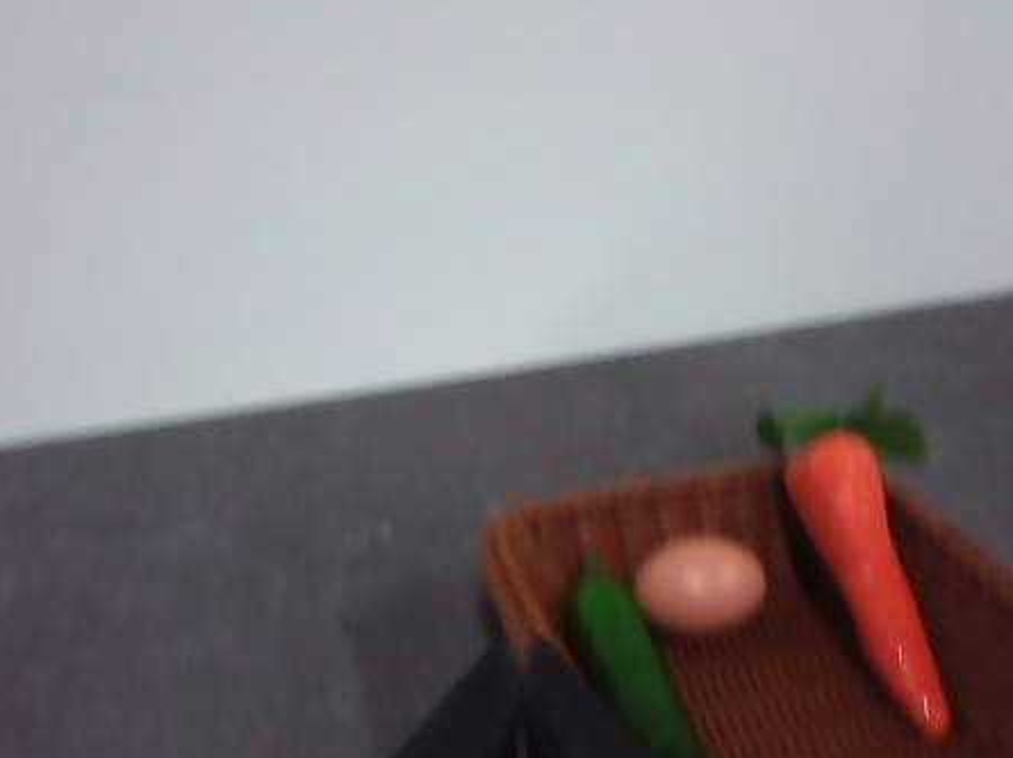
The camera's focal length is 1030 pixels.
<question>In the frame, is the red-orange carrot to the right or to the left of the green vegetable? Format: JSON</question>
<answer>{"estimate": "right"}</answer>
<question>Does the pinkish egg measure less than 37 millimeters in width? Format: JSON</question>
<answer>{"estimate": false}</answer>
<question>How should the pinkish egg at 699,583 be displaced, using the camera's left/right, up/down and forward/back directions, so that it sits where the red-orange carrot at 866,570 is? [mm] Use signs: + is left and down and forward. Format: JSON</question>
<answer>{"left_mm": -69, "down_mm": -8, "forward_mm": -12}</answer>
